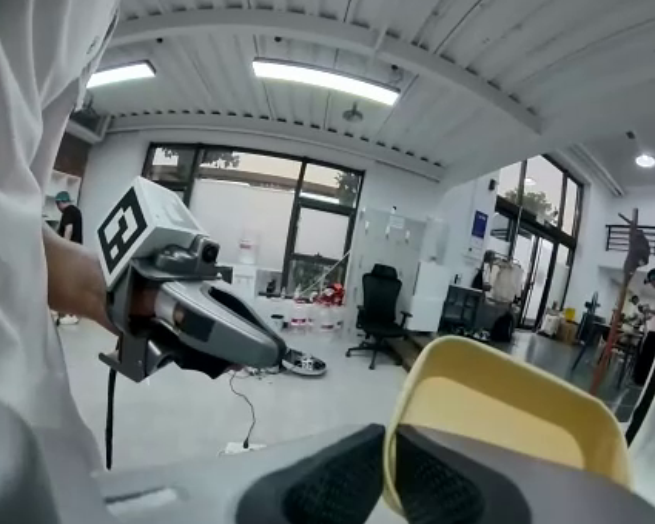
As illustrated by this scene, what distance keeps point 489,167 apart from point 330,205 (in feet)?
7.47

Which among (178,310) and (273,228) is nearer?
(178,310)

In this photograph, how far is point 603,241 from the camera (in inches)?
137.37

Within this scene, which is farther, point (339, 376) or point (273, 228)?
point (273, 228)

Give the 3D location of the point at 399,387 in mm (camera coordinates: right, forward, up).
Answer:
(656, 1939, -1202)

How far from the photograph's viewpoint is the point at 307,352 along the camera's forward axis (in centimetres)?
258.8

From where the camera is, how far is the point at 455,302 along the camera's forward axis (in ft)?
10.86

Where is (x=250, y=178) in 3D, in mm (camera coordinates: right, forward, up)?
(-1152, 3518, 1239)

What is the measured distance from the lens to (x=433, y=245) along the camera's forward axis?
3.28m

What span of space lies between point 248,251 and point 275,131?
169.2 cm

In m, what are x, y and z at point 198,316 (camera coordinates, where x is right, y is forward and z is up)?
(-0.093, 0.161, -0.035)

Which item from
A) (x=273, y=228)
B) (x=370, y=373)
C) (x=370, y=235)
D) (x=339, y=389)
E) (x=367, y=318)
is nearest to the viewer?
(x=339, y=389)

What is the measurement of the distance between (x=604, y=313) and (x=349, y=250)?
6406 millimetres

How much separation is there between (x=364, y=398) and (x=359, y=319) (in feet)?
3.45

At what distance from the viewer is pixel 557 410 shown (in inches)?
3.34

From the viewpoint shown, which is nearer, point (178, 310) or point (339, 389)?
point (178, 310)

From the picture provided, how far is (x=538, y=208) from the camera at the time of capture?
370.6 cm

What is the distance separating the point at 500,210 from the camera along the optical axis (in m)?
3.67

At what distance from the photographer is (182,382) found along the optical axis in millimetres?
1683

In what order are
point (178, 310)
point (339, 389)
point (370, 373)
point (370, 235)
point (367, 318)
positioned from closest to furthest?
point (178, 310) → point (339, 389) → point (370, 373) → point (367, 318) → point (370, 235)

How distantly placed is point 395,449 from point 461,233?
4061 millimetres

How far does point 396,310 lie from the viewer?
303.6 centimetres

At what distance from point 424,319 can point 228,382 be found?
2594 mm
